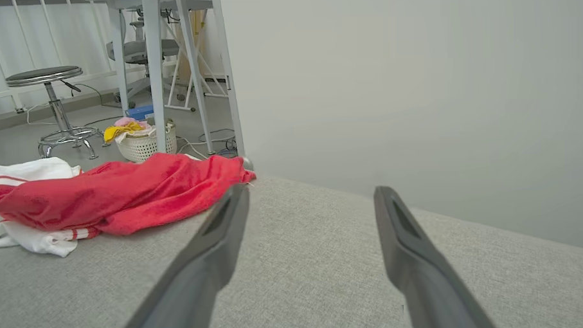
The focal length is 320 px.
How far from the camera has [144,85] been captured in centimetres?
287.8

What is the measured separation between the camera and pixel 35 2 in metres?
2.391

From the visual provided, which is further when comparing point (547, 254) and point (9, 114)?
point (9, 114)

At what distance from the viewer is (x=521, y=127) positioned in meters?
0.452

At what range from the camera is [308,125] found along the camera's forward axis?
2.245 feet

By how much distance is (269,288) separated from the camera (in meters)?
0.256

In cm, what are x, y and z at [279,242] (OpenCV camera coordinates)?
(-1.1, 7.7, 31.0)

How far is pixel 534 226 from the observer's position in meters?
0.491

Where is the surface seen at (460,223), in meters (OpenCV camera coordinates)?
(0.183, 0.065, 0.335)

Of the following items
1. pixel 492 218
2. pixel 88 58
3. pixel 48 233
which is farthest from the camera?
pixel 88 58

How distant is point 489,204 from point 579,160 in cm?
14.1

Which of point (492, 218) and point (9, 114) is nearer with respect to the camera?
point (492, 218)

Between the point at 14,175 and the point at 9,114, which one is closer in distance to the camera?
the point at 14,175

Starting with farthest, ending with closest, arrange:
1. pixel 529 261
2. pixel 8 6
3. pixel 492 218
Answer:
pixel 8 6, pixel 492 218, pixel 529 261

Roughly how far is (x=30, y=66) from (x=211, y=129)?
1.734m

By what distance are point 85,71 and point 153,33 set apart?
7.136 feet

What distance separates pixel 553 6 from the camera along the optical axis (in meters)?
0.379

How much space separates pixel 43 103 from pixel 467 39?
124.32 inches

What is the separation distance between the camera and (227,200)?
100 millimetres

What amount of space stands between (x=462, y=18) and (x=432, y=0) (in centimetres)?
5.2

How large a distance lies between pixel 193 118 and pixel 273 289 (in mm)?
2106

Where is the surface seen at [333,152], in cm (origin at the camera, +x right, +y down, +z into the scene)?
(9.1, -2.5, 67.2)

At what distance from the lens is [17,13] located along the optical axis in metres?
2.308
